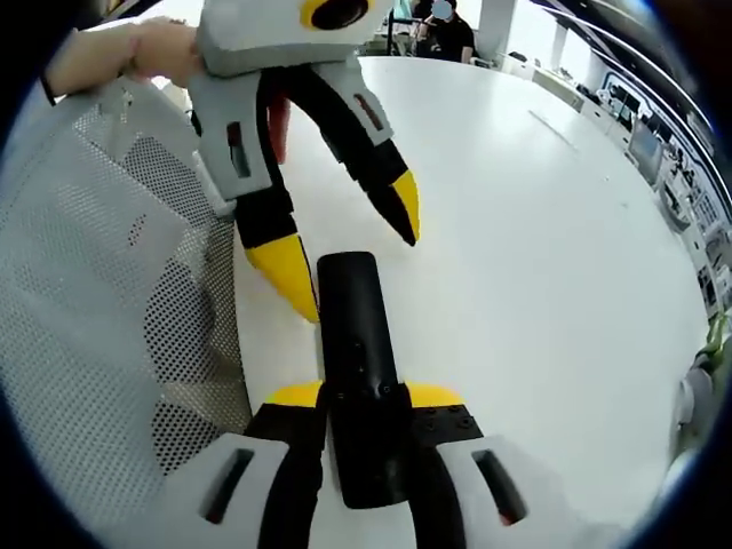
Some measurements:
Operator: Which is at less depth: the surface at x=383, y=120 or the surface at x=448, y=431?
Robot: the surface at x=448, y=431
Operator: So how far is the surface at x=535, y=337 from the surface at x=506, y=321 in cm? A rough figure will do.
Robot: around 3 centimetres
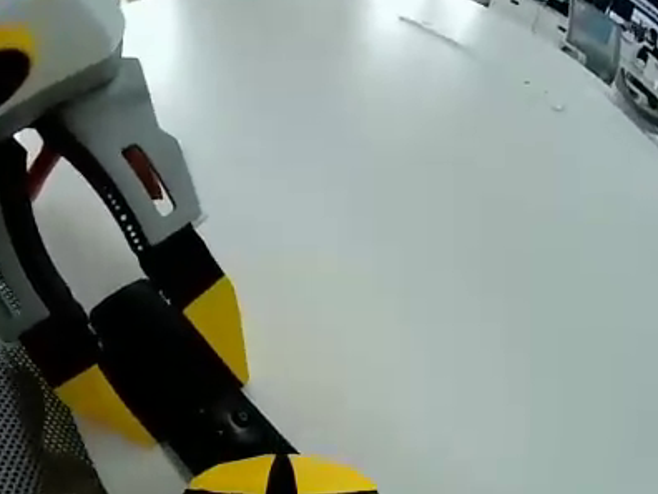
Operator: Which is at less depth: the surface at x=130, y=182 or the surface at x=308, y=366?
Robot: the surface at x=130, y=182
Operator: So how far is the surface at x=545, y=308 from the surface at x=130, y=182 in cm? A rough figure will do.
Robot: around 22 centimetres
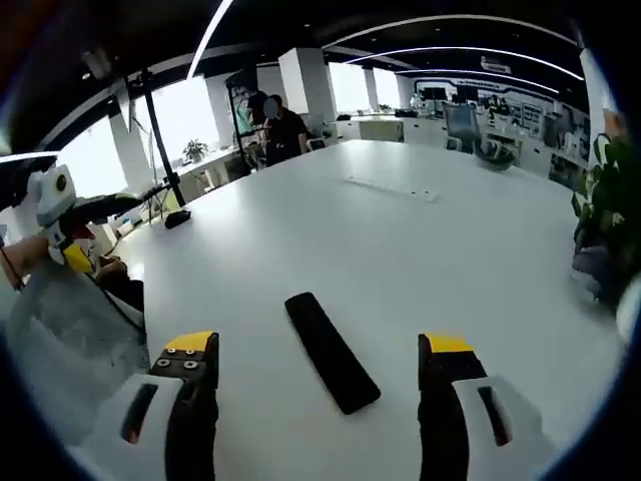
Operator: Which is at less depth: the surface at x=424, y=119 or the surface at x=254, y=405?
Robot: the surface at x=254, y=405
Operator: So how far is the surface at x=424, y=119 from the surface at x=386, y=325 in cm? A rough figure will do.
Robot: around 265 centimetres
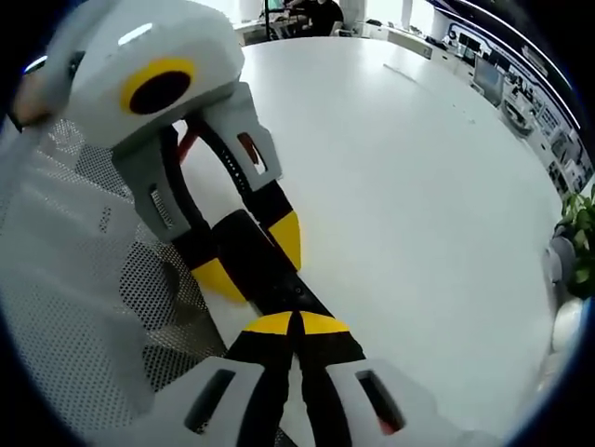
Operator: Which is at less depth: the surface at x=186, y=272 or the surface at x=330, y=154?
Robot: the surface at x=186, y=272
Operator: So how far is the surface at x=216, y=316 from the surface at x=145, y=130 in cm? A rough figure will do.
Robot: around 14 centimetres
